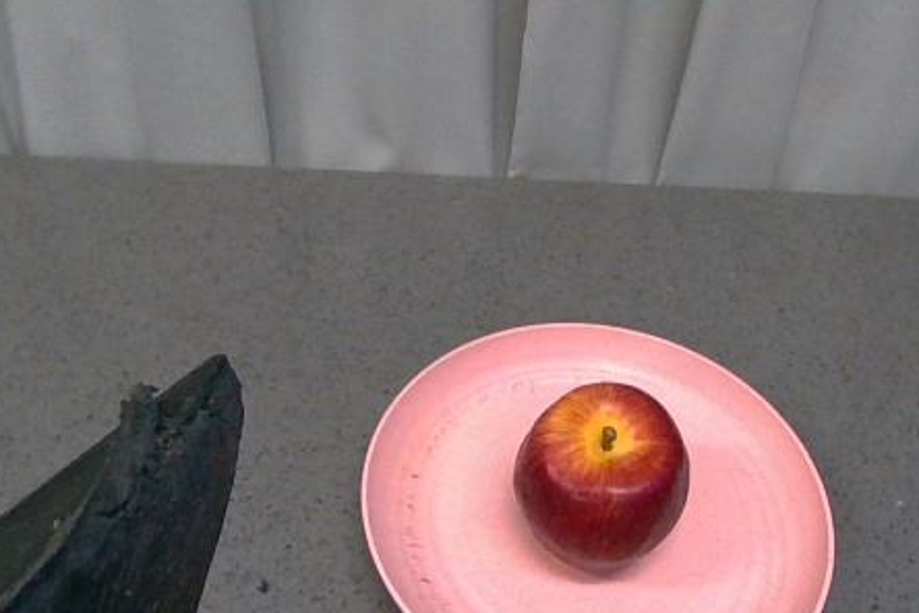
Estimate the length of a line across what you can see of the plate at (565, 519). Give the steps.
Real size ≈ 22.2 cm
Edges: (365, 519), (831, 519)
Size in pixels = 831 - 365 = 466 px
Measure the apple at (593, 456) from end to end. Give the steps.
Real size ≈ 7.6 cm
Edges: (563, 396), (643, 556)
Size in pixels = sqrt((643 - 563)^2 + (556 - 396)^2) = 179 px
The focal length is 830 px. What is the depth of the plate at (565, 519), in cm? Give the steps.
Distance = focal length * real size / size in pixels = 830 * 22.2 / 466 = 39.5 cm
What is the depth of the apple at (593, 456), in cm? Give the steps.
Distance = focal length * real size / size in pixels = 830 * 7.6 / 179 = 35.2 cm
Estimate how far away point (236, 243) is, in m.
0.603
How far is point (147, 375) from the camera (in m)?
0.487
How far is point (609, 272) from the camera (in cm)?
59.9
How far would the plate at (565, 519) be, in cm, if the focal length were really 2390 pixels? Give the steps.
Distance = focal length * real size / size in pixels = 2390 * 22.2 / 466 = 113.9 cm
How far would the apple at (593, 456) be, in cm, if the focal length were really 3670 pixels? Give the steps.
Distance = focal length * real size / size in pixels = 3670 * 7.6 / 179 = 155.8 cm
